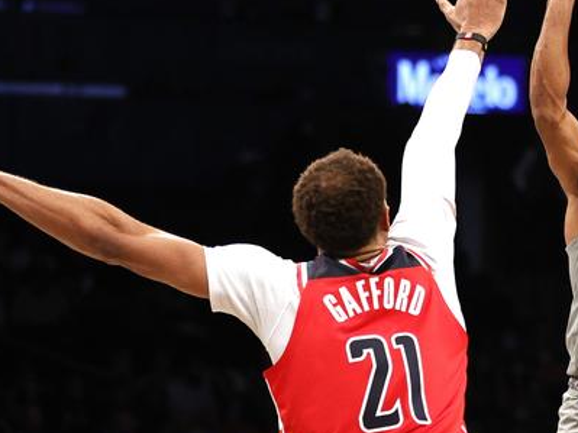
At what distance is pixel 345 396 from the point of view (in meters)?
7.98

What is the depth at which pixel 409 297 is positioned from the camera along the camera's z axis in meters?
8.14

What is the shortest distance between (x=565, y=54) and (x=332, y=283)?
3.48 m

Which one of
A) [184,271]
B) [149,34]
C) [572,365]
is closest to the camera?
[184,271]

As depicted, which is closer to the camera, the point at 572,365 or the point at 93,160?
the point at 572,365

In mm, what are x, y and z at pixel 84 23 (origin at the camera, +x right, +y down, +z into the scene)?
(-2462, -2322, 33415)

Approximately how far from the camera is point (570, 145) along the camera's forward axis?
1133 centimetres

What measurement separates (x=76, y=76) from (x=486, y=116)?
16.4 ft

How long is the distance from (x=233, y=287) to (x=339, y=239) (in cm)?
34

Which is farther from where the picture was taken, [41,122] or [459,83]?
[41,122]

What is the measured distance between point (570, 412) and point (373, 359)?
3.55 meters

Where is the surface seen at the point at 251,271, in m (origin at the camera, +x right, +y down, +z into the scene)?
(-0.11, 0.16, 8.16)

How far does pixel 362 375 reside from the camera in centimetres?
798

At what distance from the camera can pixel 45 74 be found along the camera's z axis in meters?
33.5

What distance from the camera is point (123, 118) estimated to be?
34425mm

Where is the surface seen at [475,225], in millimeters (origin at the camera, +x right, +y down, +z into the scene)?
(2550, 119, 37808)

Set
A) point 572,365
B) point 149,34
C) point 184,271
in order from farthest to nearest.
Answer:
point 149,34 > point 572,365 > point 184,271

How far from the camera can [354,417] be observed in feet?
26.2

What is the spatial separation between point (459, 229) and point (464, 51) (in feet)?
94.8

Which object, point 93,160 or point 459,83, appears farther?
point 93,160

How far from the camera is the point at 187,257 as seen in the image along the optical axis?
8.01 metres

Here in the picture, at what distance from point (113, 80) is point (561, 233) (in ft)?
21.8

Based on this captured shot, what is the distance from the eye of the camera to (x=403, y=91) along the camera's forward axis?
3346 centimetres
